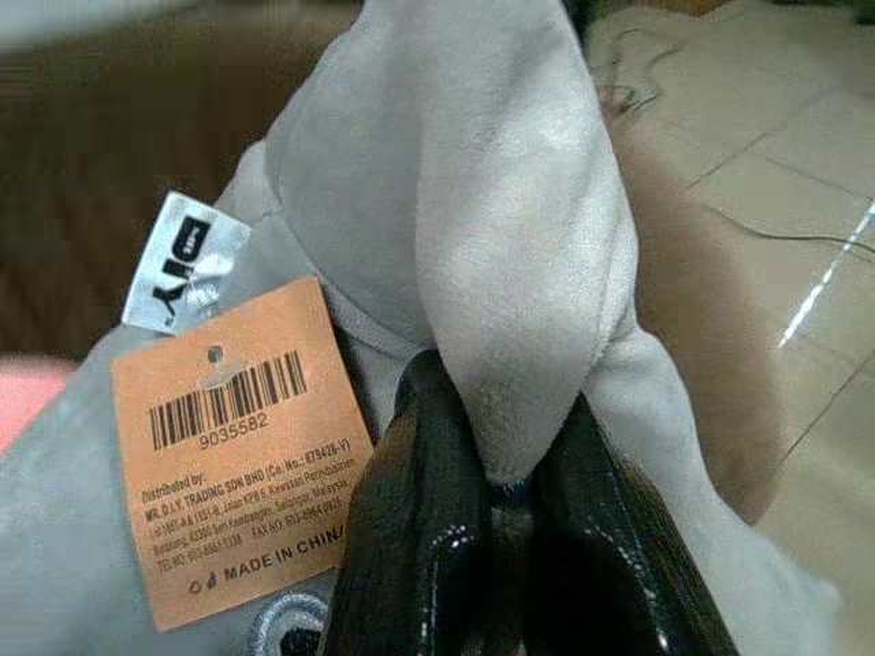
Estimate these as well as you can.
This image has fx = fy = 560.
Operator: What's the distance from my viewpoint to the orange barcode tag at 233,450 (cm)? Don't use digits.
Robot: eleven centimetres
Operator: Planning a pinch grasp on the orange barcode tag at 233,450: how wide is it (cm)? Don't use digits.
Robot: five centimetres
